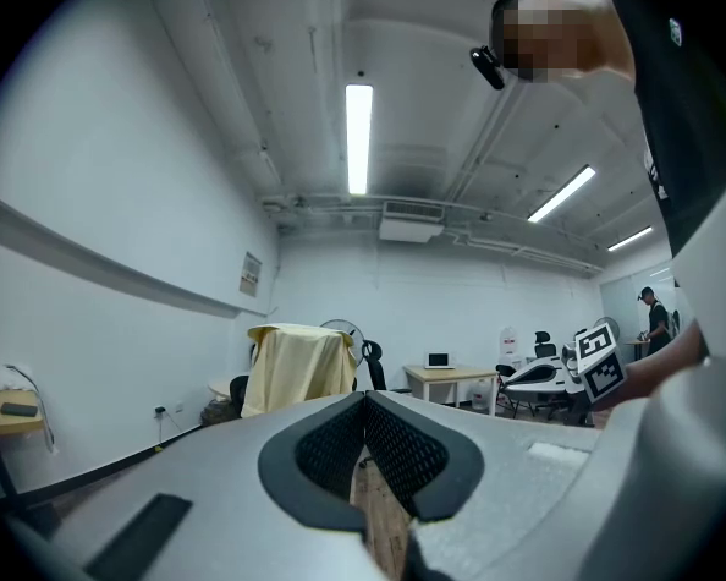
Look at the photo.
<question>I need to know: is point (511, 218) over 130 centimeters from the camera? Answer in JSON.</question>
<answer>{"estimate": true}</answer>
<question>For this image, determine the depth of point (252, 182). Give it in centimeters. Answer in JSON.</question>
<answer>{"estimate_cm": 219}</answer>
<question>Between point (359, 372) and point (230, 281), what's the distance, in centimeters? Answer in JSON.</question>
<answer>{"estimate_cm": 216}</answer>
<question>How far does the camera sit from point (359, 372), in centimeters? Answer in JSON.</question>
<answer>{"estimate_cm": 263}</answer>
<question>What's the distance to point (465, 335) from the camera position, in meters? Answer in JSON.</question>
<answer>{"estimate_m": 2.97}</answer>
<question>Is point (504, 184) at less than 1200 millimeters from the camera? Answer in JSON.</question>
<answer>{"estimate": false}</answer>
